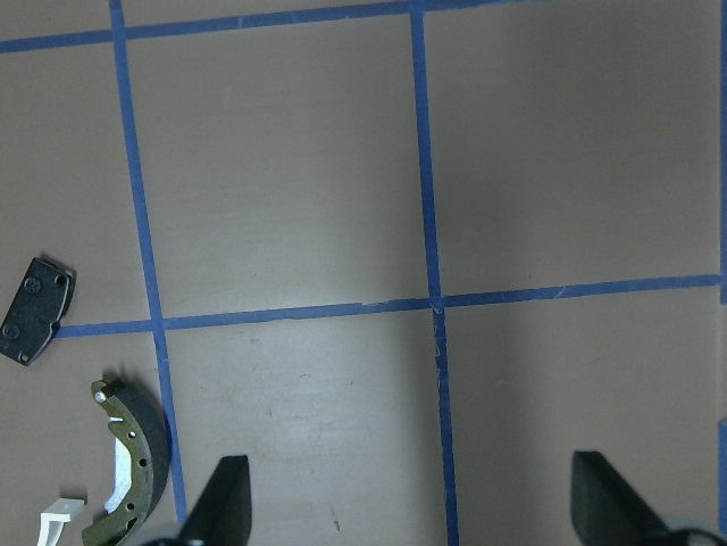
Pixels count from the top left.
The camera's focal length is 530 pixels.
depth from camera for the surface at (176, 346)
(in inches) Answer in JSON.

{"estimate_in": 17.8}

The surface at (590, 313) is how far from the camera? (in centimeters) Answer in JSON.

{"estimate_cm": 44.4}

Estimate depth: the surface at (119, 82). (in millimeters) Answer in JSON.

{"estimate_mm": 425}

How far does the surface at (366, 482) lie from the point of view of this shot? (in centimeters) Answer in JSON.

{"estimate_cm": 46.6}

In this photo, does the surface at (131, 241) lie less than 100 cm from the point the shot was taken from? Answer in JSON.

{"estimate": true}

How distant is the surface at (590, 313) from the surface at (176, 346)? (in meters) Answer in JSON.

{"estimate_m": 0.353}

